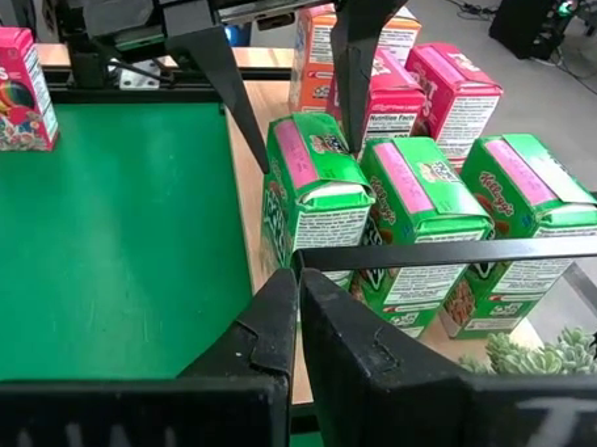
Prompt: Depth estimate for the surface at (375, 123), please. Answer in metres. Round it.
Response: 0.31

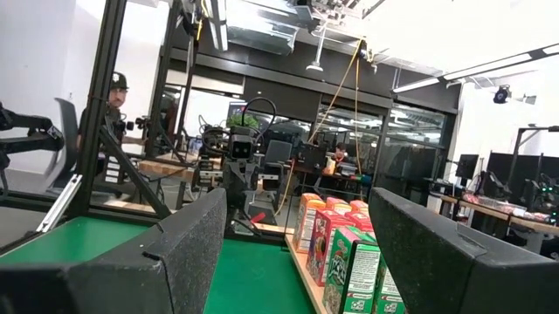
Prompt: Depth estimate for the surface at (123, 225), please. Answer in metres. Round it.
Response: 0.66

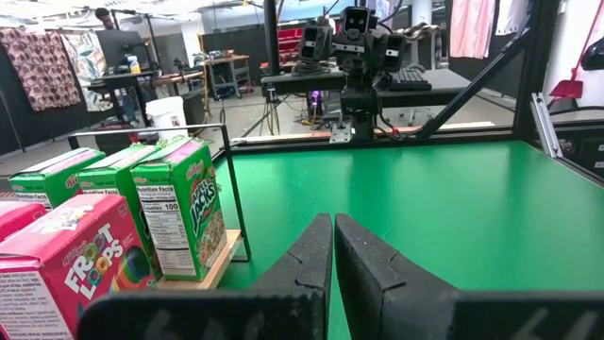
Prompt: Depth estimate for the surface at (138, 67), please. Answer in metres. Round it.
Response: 3.99

